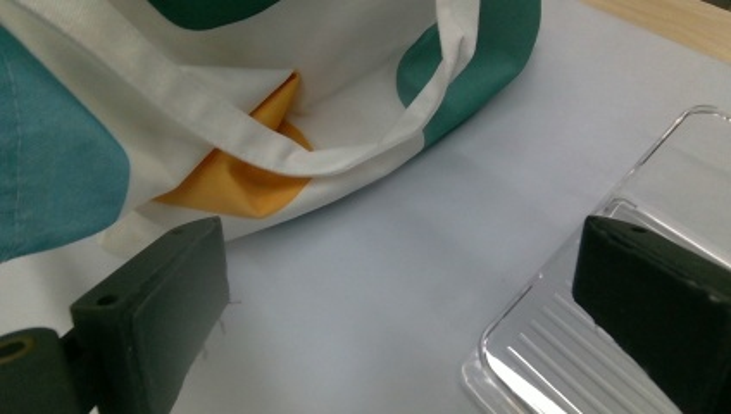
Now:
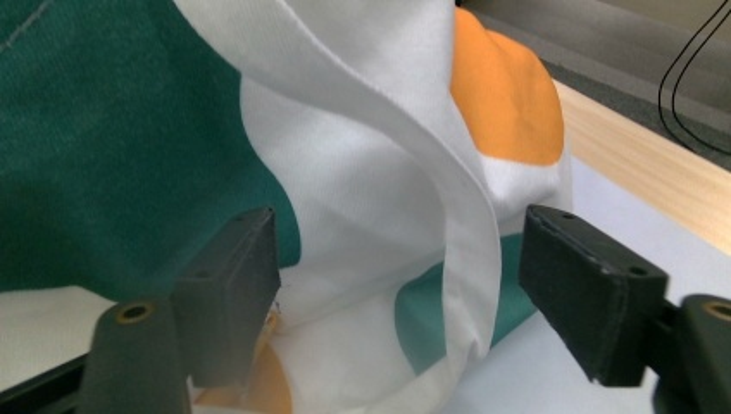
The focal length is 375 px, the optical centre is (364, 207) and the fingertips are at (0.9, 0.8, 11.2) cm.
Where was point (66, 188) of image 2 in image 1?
out of view
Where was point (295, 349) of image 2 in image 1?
[314, 123]
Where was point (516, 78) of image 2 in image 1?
out of view
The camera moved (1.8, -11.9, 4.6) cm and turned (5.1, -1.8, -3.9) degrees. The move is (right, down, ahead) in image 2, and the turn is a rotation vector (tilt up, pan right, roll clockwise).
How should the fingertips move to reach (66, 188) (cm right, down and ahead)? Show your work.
Match in image 1: out of view, so can't triangulate
Estimated depth ~ 9.6 cm
Right of the camera = (x - centre x) * depth / focal length = (66 - 364) * 9.6 / 375 = -7.6 cm
Down from the camera = (y - centre y) * depth / focal length = (188 - 207) * 9.6 / 375 = -0.5 cm
From the fingertips = (right, down, depth) - fingertips = (-7.6, -0.5, 9.6) - (0.9, 0.8, 11.2) = (-8.5, -1.3, -1.6) cm
If I closed now, would that point be between the fingertips? no
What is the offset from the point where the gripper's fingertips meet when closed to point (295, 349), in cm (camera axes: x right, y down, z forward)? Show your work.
Match in image 1: (314, 123)
Lens distortion: small
With the camera's turn undone = (314, 123) rotated by (-5.1, 1.8, 3.9) degrees = (331, 155)
Parallax in y = 155 - 349 = -194 px
Pixels from centre = 155 - 207 = -52 px
Depth = (focal length * move down - pixels from centre * move ahead) / parallax = (375 * (-11.9) - (-52) * 4.6) / (-194) = (-4462.5 - (-239.2)) / (-194) = -4223.3 / (-194) = 21.8 cm
Right of the camera = (x - centre x) * depth / focal length = (295 - 364) * 21.8 / 375 = -4.0 cm
Down from the camera = (y - centre y) * depth / focal length = (349 - 207) * 21.8 / 375 = 8.3 cm
From the fingertips = (right, down, depth) - fingertips = (-4.0, 8.3, 21.8) - (0.9, 0.8, 11.2) = (-4.9, 7.5, 10.6) cm
If I closed now, would that point be between the fingertips? no
